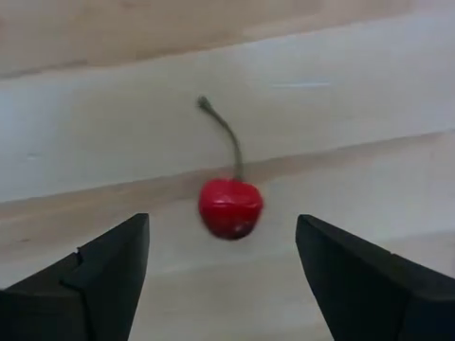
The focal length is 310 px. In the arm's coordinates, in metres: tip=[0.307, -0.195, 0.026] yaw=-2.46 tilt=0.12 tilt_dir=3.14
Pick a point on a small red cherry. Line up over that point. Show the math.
Small red cherry: pixel (230, 207)
Where the gripper would land: (219, 210)
Gap right in the picture ≈ 0.005 m
Gap up in the picture ≈ 0.001 m
Picture right, in the arm's axes = (cos(yaw), sin(yaw)) = (cos(-2.46), sin(-2.46)) = (-0.777, -0.630)
Picture up, in the arm's axes = (-sin(yaw), cos(yaw)) = (0.630, -0.777)
Move = gap right × picture right + gap up × picture up = 0.005 × (-0.777, -0.630) + 0.001 × (0.630, -0.777) = (-0.003, -0.004) m
New position = tip + move = (0.307, -0.195) + (-0.003, -0.004) = (0.304, -0.199) m
Length of the move = √((-0.003)² + (-0.004)²) = 0.005 m
Lined up before moving (within 0.02 m)? 0.005 < 0.02, so yes
